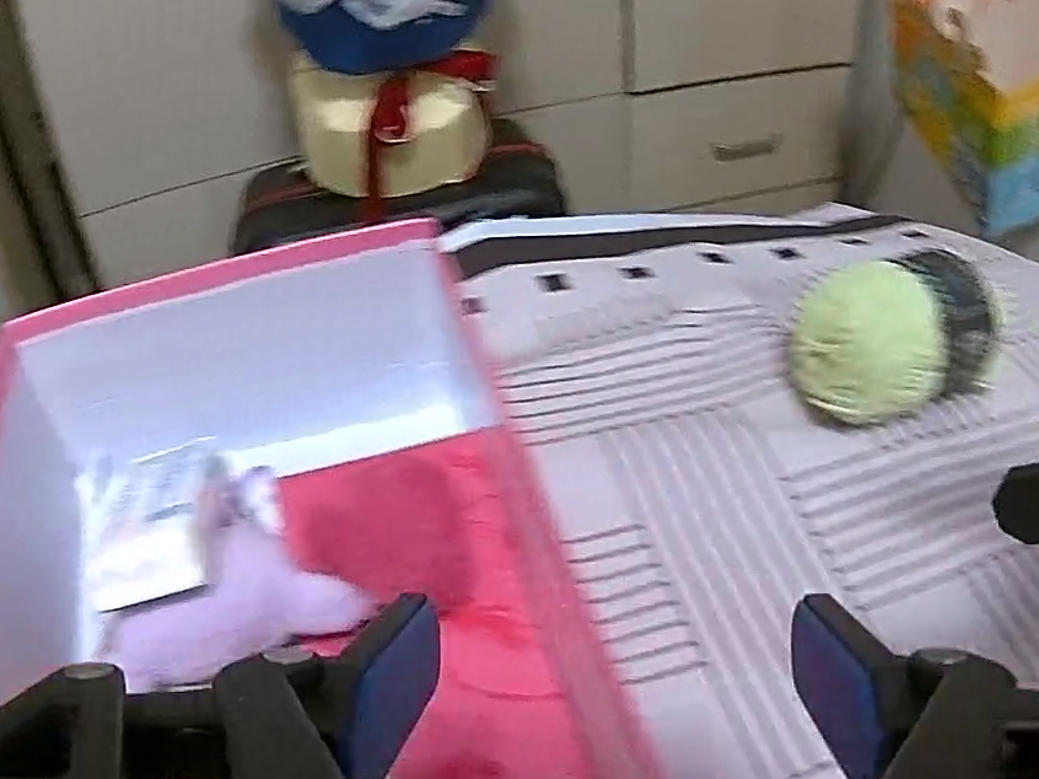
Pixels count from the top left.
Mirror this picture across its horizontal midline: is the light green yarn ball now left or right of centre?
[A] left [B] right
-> B
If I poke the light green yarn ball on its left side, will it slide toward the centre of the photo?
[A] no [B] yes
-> A
